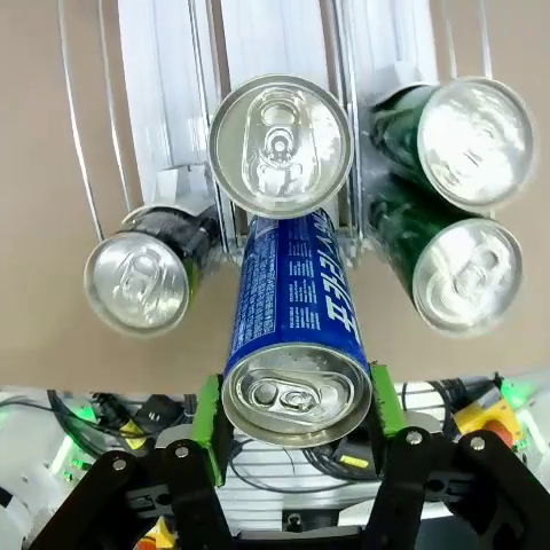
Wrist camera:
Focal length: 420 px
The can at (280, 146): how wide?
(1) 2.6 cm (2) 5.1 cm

(2)

